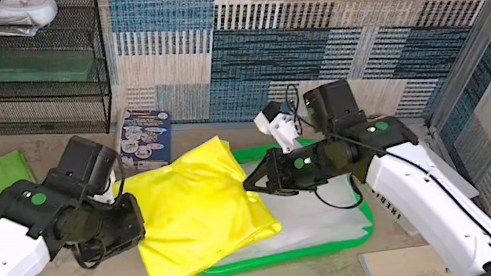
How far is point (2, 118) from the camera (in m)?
1.23
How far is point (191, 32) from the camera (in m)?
1.07
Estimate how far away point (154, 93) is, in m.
1.19
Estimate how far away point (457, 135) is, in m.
1.19
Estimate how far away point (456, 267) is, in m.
0.52
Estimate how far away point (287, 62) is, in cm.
114.6
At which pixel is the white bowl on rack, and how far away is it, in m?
(39, 8), 0.901 m
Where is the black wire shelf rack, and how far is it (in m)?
(15, 59), 1.080 m
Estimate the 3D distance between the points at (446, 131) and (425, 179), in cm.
77.1
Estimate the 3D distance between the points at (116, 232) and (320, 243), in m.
0.43
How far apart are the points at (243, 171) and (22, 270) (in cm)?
44.5
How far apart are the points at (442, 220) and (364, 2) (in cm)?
64.7
